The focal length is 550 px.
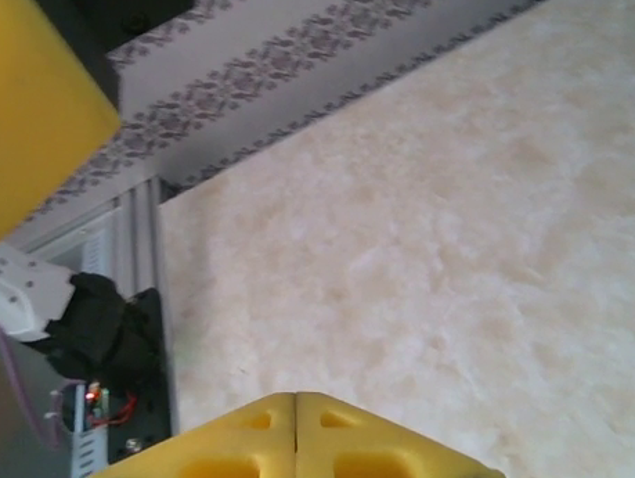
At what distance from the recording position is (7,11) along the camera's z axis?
0.222 feet

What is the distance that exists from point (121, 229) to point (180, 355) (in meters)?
0.259

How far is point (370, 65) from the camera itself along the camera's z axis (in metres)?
0.781

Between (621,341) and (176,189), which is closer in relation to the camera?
(621,341)

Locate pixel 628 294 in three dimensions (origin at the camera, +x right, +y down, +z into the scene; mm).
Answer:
(252, 45, 452)

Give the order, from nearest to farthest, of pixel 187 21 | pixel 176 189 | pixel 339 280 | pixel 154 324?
1. pixel 339 280
2. pixel 154 324
3. pixel 187 21
4. pixel 176 189

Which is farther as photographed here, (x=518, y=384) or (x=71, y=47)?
(x=518, y=384)

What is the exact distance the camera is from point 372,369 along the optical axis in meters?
0.499

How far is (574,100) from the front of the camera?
1.938 ft

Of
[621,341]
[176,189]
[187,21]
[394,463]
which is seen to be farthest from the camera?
[176,189]

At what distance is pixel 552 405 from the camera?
426 millimetres

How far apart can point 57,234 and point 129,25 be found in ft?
2.499

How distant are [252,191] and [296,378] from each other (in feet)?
0.904

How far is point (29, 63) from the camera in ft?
0.235

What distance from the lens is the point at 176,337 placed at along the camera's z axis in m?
0.611

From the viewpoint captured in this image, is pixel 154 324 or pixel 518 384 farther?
pixel 154 324

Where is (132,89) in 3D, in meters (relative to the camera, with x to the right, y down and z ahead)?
(-0.247, -0.199, 0.705)

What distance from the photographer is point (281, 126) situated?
0.813 m

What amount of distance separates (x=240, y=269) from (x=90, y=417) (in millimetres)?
227

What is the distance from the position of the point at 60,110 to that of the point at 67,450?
1.963ft

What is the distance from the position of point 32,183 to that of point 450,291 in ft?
1.549

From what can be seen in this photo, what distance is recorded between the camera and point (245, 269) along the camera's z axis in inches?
24.84

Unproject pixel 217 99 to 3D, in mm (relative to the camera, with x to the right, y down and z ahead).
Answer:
(-140, -196, 751)
